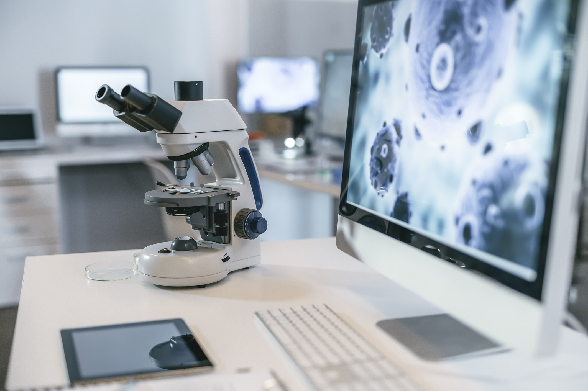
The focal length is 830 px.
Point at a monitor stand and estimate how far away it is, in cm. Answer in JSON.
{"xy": [439, 337], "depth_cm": 127.1}
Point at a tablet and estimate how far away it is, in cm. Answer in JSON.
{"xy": [133, 351], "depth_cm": 122.7}
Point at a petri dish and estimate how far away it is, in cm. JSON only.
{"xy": [111, 270], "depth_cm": 158.8}
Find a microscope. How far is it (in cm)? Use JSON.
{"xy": [203, 201], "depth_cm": 150.7}
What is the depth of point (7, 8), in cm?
380.6
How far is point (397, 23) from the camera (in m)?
1.329
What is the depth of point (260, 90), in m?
4.211
